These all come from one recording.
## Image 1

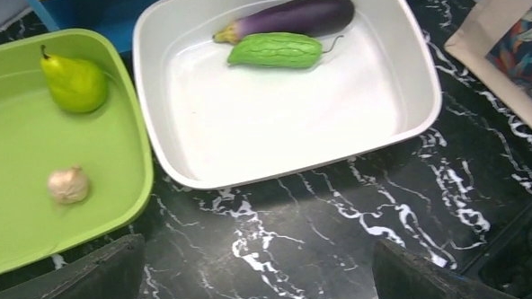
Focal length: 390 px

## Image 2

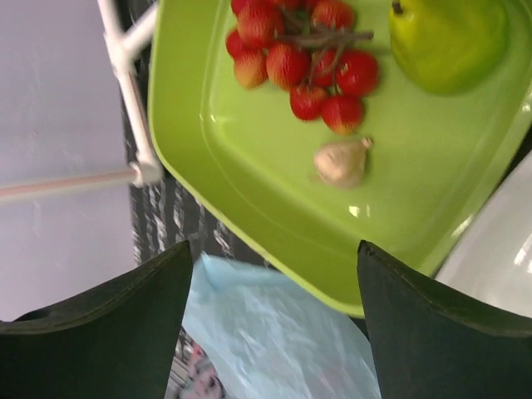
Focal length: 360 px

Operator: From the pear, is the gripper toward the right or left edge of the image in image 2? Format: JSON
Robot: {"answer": "left"}
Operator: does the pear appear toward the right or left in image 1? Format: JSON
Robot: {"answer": "left"}
